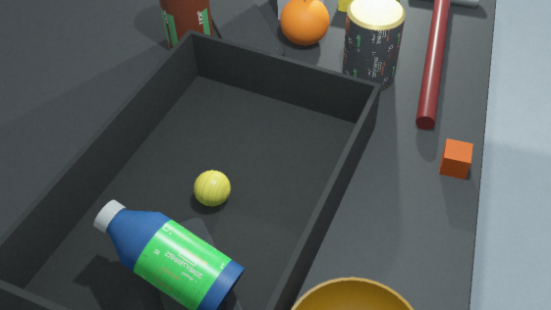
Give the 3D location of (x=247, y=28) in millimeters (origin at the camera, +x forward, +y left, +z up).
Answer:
(859, 42, 187)

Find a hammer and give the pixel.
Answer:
(436, 42)

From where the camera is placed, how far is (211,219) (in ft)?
2.12

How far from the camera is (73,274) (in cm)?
60.8

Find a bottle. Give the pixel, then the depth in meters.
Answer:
(170,257), 0.526 meters

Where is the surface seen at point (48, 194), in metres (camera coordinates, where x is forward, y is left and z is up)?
(0.587, 0.221, -0.039)

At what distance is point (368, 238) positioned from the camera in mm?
627

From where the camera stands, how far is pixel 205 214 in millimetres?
651

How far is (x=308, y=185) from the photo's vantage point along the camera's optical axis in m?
0.67

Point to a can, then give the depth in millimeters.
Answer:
(373, 38), 707 millimeters

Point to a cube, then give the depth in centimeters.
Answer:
(456, 159), 65.6 centimeters

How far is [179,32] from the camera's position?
798mm

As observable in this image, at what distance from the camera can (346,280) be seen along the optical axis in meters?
0.55

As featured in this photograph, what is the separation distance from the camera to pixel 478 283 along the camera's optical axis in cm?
161.4
